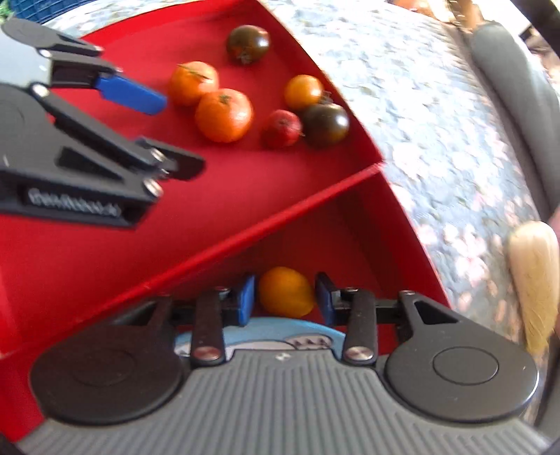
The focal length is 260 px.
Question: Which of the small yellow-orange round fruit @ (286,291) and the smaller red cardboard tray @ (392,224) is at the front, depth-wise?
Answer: The small yellow-orange round fruit.

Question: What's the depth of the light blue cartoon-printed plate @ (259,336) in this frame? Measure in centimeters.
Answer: 12.5 centimeters.

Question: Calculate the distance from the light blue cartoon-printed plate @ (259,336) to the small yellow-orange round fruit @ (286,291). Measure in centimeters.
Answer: 2.8 centimeters.

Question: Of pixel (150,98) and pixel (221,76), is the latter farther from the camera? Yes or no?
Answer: Yes.

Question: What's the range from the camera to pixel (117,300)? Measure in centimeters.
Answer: 9.5 centimeters.

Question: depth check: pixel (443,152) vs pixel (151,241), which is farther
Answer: Pixel (443,152).

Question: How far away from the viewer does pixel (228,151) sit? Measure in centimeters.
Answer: 19.2 centimeters.

